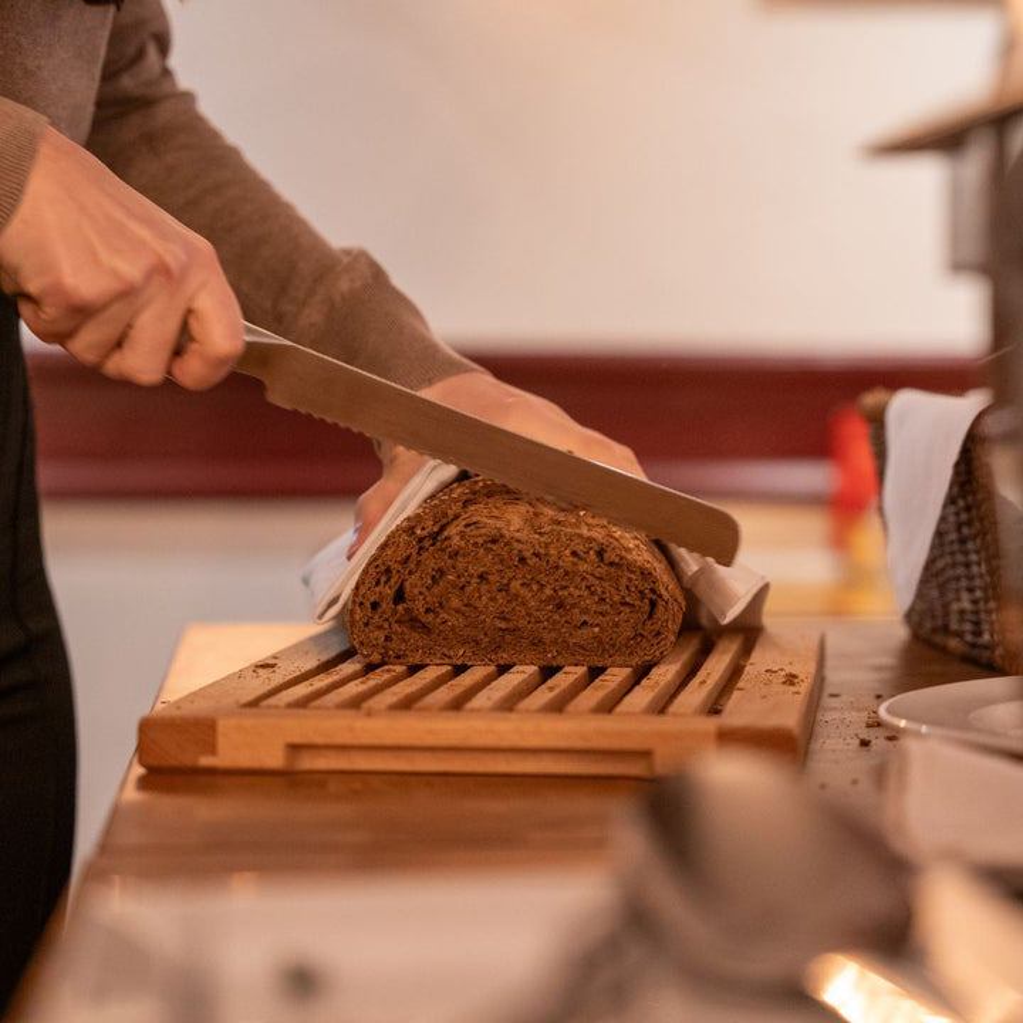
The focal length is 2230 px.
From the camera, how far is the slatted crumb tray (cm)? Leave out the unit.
82.2
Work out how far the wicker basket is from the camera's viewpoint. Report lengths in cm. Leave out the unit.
97.5
